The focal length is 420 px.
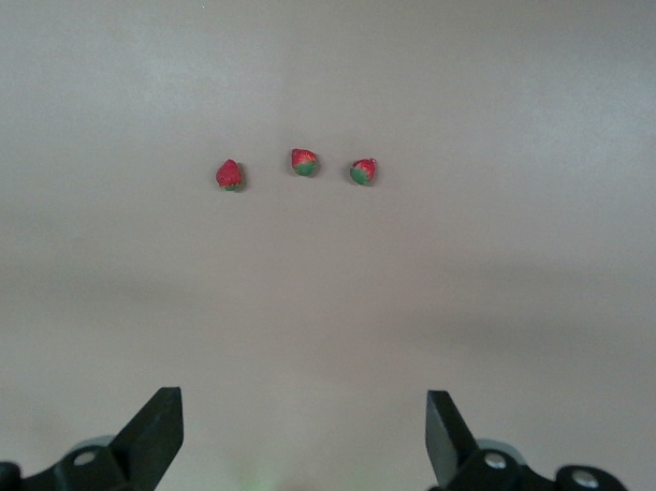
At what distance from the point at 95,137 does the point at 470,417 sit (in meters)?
0.665

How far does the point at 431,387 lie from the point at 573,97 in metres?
0.437

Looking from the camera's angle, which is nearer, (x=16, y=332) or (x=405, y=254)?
(x=405, y=254)

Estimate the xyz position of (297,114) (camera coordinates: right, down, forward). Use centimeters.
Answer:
(-3.8, -16.9, 53.4)

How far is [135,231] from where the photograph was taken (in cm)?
58.1

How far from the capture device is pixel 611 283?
55.9 cm

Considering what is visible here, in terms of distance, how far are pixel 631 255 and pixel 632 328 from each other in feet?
0.355

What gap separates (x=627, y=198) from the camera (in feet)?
1.746

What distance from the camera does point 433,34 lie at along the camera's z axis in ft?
1.648

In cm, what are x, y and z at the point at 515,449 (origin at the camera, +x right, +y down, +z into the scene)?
(29.0, 31.6, 62.8)

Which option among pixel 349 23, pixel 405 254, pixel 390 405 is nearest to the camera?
pixel 349 23

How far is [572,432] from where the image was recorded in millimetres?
616

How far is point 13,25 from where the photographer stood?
20.74 inches

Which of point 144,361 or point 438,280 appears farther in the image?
point 144,361

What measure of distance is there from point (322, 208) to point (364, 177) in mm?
74

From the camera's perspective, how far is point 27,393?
65.3cm

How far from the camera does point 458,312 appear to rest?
581 millimetres

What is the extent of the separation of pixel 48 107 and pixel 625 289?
32.06 inches

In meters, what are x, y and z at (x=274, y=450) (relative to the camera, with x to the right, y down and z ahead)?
(-0.085, 0.325, 0.652)

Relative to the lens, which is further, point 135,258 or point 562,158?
point 135,258

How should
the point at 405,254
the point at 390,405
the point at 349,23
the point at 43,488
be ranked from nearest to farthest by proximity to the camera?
the point at 43,488, the point at 349,23, the point at 405,254, the point at 390,405

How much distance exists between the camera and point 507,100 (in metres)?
0.514

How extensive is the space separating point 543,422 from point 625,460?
145 millimetres
